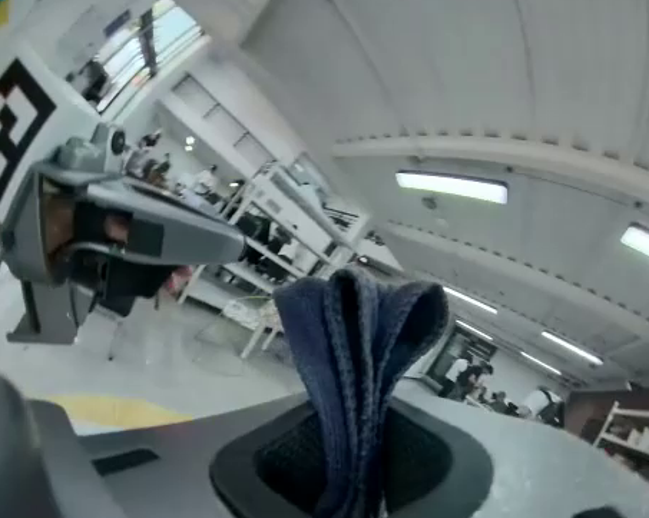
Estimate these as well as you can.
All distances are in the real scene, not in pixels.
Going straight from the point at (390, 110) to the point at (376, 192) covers 1.75 m.
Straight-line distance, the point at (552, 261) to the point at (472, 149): 1.86 m.
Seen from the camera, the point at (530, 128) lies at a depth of 1.07 m.
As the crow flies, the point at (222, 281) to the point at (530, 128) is 3.96 m.
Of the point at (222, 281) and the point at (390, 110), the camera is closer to the point at (390, 110).
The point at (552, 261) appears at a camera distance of 1.82 m.
